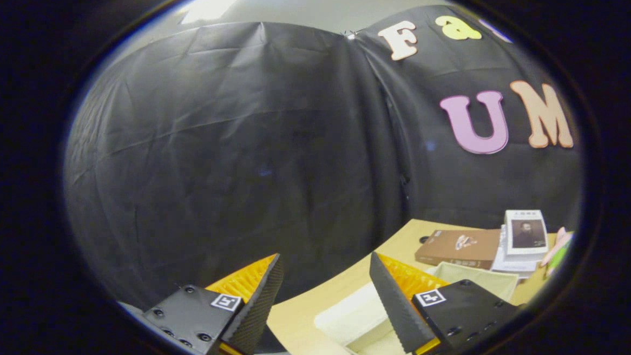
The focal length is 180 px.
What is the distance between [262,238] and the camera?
521 mm

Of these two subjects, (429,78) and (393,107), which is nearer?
(429,78)

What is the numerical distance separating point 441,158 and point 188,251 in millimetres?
1152

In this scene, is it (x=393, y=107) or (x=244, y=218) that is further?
(x=393, y=107)

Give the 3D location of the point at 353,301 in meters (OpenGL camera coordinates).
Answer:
(0.098, -0.393, -0.369)

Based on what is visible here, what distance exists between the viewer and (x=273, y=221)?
54.7 centimetres

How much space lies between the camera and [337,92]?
71.6 centimetres

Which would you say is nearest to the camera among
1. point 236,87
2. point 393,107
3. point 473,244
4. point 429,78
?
point 473,244

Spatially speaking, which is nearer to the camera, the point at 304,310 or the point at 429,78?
the point at 304,310

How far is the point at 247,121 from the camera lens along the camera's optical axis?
0.542 meters

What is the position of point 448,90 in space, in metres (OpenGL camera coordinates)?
(0.620, 0.502, -0.567)

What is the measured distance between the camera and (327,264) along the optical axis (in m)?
0.616

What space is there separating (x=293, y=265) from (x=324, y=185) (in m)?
0.358

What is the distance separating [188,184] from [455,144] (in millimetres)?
1087

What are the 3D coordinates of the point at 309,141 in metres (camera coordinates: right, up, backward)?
(-0.024, 0.151, -0.637)

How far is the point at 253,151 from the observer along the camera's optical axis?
0.544 m

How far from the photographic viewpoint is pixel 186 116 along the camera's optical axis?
442 millimetres

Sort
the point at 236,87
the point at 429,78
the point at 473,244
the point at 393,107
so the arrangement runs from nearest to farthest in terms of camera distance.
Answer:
the point at 473,244 < the point at 236,87 < the point at 429,78 < the point at 393,107

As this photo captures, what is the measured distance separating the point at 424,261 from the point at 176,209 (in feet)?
2.566

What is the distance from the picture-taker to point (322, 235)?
0.623 metres

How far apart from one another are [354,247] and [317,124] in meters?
0.595

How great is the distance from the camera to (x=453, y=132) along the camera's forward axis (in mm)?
635

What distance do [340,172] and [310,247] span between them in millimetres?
345
